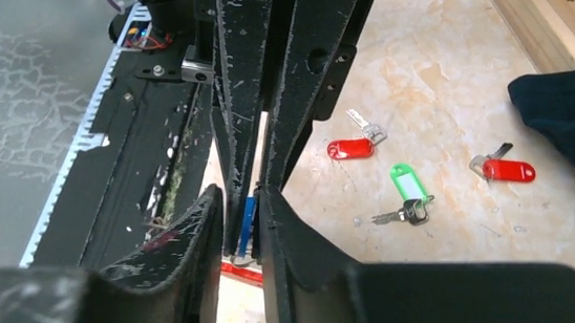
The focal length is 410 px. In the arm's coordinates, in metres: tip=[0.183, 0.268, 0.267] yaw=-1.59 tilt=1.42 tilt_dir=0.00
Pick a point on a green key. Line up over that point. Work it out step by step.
Green key: pixel (406, 187)
Where the gripper would land: (244, 195)
Error right in the picture: about 0.131 m
Error up in the picture: about 0.111 m
Picture right, in the arm's axes = (cos(yaw), sin(yaw)) = (cos(-1.59), sin(-1.59)) = (-0.019, -1.000)
Picture up, in the arm's axes = (-sin(yaw), cos(yaw)) = (1.000, -0.019)
Move = error right * picture right + error up * picture up = 0.131 * (-0.019, -1.000) + 0.111 * (1.000, -0.019) = (0.109, -0.133) m
New position = tip + move = (0.183, 0.268) + (0.109, -0.133) = (0.292, 0.135) m
Length of the move = sqrt(0.109^2 + (-0.133)^2) = 0.172 m
Lined up already (within 0.02 m)? 0.172 >= 0.02, so no
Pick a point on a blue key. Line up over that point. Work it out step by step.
Blue key: pixel (246, 222)
Where the gripper would land: (244, 195)
Error right in the picture: about 0.000 m
Error up in the picture: about -0.009 m
Picture right, in the arm's axes = (cos(yaw), sin(yaw)) = (cos(-1.59), sin(-1.59)) = (-0.019, -1.000)
Picture up, in the arm's axes = (-sin(yaw), cos(yaw)) = (1.000, -0.019)
Move = error right * picture right + error up * picture up = 0.000 * (-0.019, -1.000) + (-0.009) * (1.000, -0.019) = (-0.009, 0.000) m
New position = tip + move = (0.183, 0.268) + (-0.009, 0.000) = (0.174, 0.268) m
Length of the move = sqrt((-0.009)^2 + 0.000^2) = 0.009 m
Lined up already (within 0.02 m)? 0.009 < 0.02, so yes
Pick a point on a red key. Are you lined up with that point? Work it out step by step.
Red key: pixel (350, 148)
Where the gripper would land: (244, 195)
Error right in the picture: about 0.081 m
Error up in the picture: about 0.158 m
Picture right, in the arm's axes = (cos(yaw), sin(yaw)) = (cos(-1.59), sin(-1.59)) = (-0.019, -1.000)
Picture up, in the arm's axes = (-sin(yaw), cos(yaw)) = (1.000, -0.019)
Move = error right * picture right + error up * picture up = 0.081 * (-0.019, -1.000) + 0.158 * (1.000, -0.019) = (0.156, -0.084) m
New position = tip + move = (0.183, 0.268) + (0.156, -0.084) = (0.339, 0.184) m
Length of the move = sqrt(0.156^2 + (-0.084)^2) = 0.177 m
Lined up (within 0.02 m)? 0.177 >= 0.02, so no
